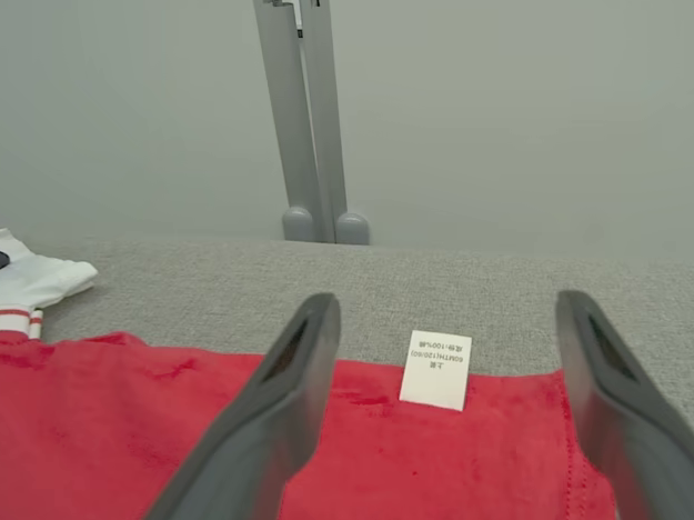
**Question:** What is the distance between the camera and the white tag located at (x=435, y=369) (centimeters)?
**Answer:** 23.3 centimeters

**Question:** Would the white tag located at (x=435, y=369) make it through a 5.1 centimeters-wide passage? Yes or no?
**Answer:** Yes

